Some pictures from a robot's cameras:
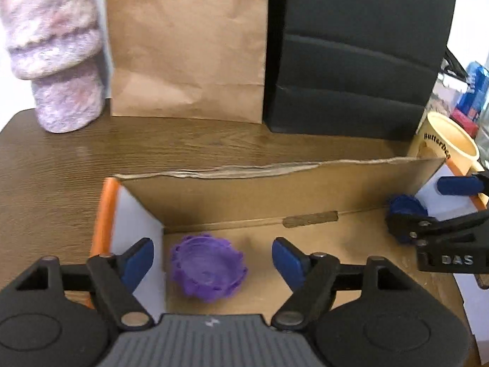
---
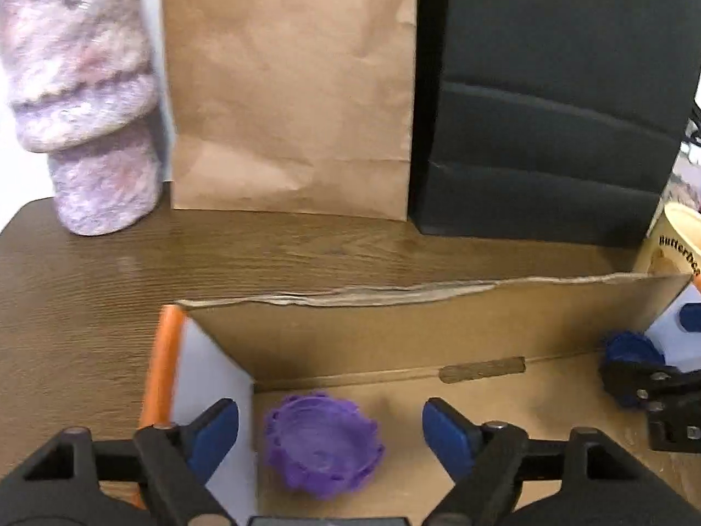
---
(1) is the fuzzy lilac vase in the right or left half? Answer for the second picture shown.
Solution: left
